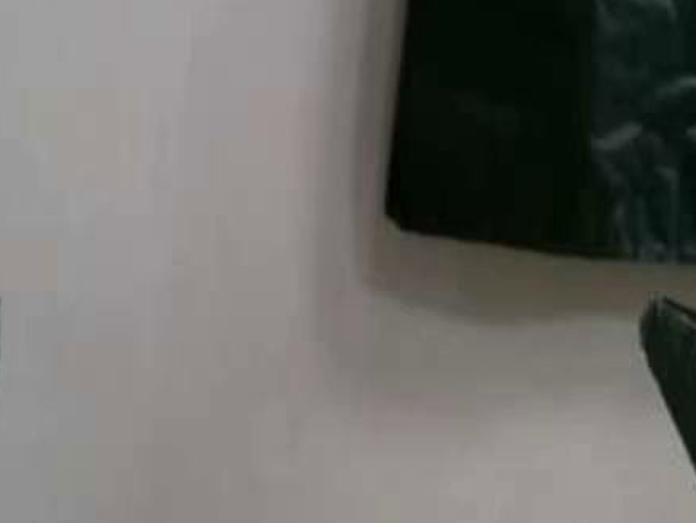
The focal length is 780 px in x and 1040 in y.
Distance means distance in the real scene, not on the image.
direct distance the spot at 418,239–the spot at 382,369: 63 mm
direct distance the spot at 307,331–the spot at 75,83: 169 mm
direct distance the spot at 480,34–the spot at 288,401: 191 mm
